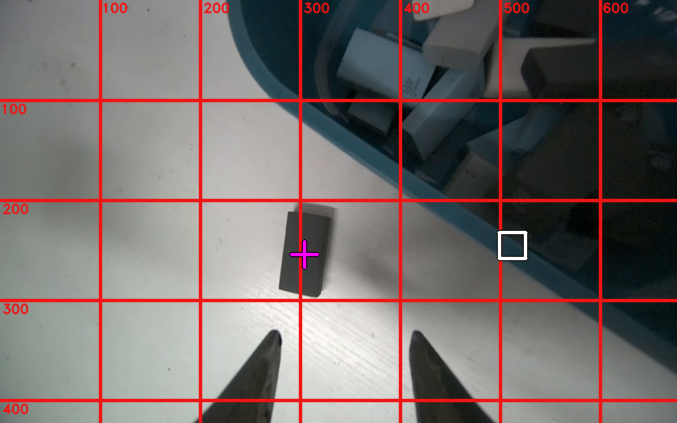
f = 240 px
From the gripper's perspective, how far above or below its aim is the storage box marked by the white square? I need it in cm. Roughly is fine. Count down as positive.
-5
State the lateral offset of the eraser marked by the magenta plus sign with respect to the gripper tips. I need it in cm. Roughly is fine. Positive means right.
-2
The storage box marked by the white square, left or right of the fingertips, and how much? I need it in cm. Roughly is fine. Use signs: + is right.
+5
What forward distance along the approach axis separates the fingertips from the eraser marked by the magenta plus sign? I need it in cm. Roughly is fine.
5
